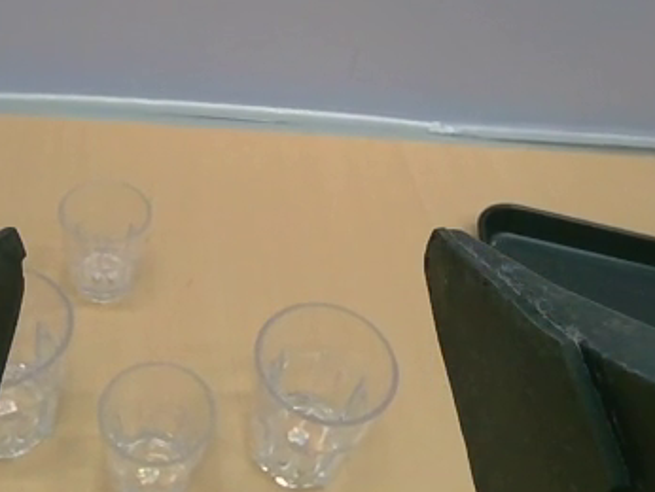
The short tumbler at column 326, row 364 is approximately 77 millimeters in width.
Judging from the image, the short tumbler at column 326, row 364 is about 111 millimeters long.
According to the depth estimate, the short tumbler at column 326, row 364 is 475 millimeters from the camera.
